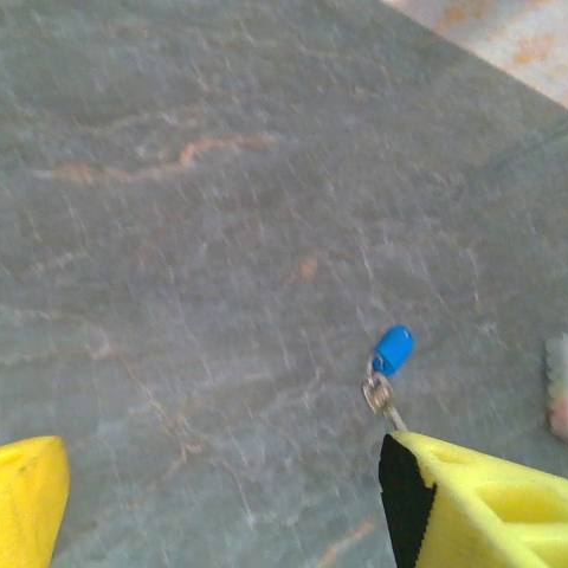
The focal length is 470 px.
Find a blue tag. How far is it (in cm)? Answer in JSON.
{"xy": [391, 350], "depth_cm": 33.7}
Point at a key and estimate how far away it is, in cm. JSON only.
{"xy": [382, 397], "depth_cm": 32.4}
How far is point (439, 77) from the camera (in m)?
0.524
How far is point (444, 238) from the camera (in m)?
0.424
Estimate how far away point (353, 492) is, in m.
0.286
